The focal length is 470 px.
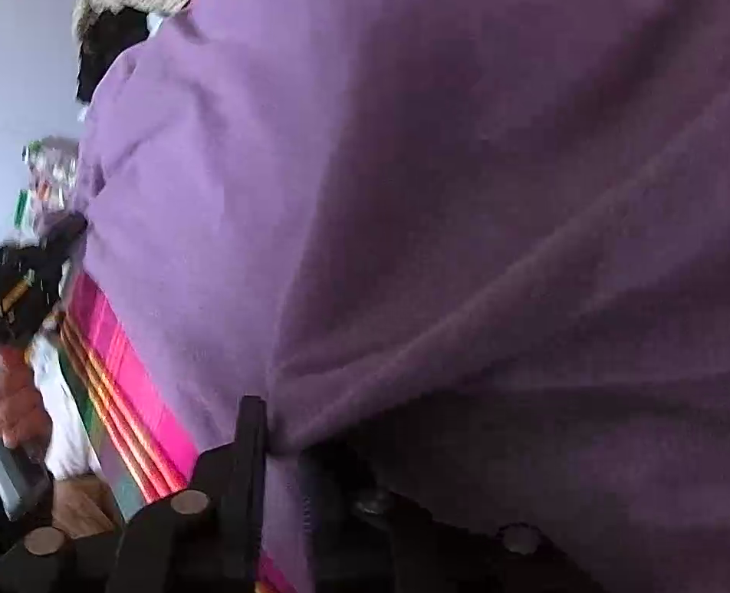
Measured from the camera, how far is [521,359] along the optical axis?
98mm

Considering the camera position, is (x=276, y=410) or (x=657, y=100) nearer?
(x=657, y=100)

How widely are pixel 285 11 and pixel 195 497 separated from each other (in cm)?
15.4

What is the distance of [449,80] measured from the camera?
0.109 metres

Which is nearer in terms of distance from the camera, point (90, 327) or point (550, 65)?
point (550, 65)

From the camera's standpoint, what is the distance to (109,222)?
0.880 feet

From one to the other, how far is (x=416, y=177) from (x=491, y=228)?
2.3cm

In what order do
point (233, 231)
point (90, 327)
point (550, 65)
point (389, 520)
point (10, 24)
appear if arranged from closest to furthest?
1. point (389, 520)
2. point (550, 65)
3. point (233, 231)
4. point (90, 327)
5. point (10, 24)

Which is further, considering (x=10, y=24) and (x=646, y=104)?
(x=10, y=24)

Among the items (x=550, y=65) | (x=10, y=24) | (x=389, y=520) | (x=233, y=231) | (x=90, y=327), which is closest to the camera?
(x=389, y=520)

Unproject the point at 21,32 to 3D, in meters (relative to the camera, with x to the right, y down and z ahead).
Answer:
(-1.052, -0.856, 1.022)

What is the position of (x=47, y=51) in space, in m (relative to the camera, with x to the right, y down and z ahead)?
(-0.986, -0.803, 1.110)

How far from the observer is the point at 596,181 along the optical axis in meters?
0.092

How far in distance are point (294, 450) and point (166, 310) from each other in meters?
0.125

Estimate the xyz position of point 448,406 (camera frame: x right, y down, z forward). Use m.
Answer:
(0.020, 0.026, 0.108)

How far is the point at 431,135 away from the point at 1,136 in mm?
1555

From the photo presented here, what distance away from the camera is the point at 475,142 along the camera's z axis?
109 mm

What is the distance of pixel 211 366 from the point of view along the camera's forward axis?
6.72 inches

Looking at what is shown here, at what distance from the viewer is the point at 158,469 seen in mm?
195

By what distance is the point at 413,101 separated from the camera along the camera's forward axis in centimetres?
11.3

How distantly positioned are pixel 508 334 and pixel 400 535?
0.047 m

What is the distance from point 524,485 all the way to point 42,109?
1617mm

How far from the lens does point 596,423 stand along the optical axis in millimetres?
89
